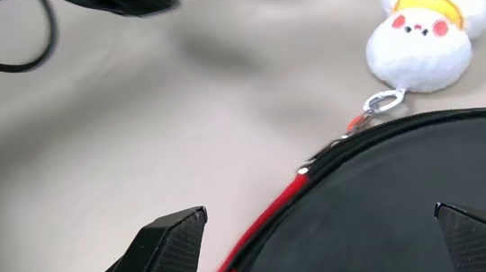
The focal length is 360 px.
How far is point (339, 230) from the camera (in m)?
0.164
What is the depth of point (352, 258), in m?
0.158
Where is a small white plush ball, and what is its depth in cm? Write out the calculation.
Position in the image: (418, 52)
Opposite edges: (381, 25), (456, 80)
Size in the image = √((456 − 381)² + (80 − 25)²) = 93 px
True size ≈ 5.4 cm
Distance = focal length × true size / size in the image = 360 × 5.4 / 93 = 20.9 cm
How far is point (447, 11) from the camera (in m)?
0.198
